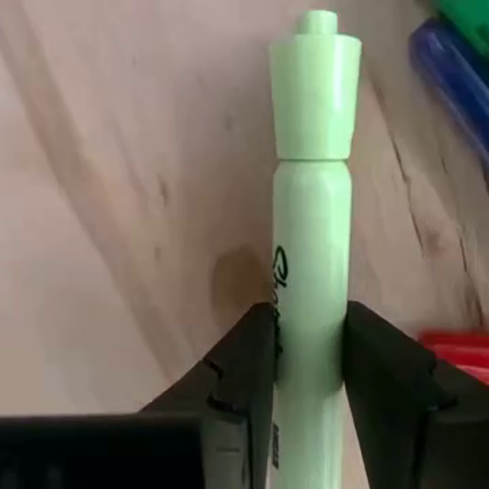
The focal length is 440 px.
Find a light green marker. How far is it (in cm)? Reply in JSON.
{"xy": [313, 59], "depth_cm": 7.7}
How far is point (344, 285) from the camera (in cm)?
9.0
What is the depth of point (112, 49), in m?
0.10
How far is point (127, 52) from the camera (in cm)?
10.0
